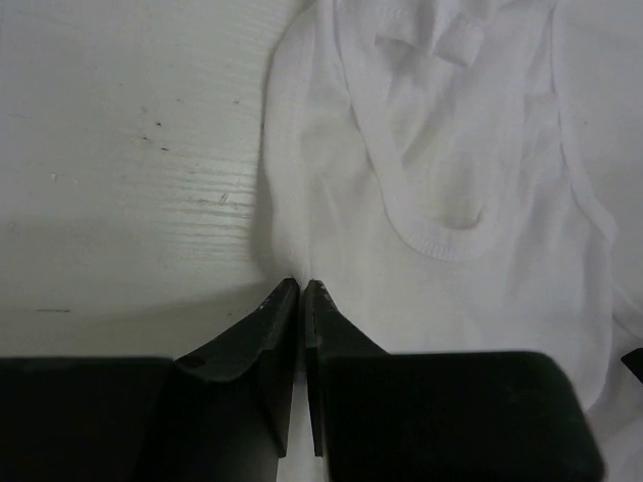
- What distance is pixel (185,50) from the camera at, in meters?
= 0.143
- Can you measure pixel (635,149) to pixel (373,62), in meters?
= 0.194
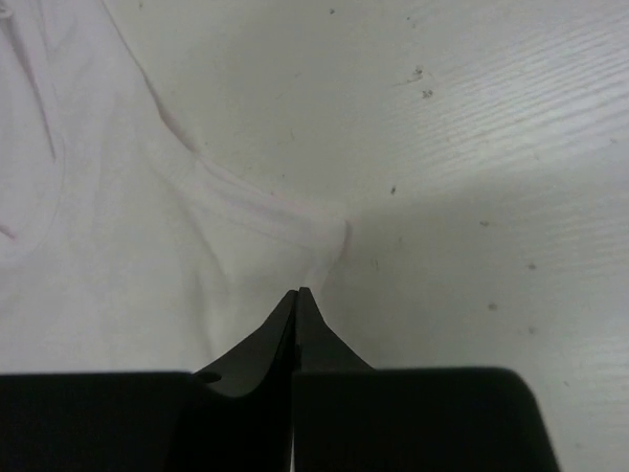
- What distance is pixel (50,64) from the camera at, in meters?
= 0.207
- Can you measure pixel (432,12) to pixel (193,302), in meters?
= 0.154
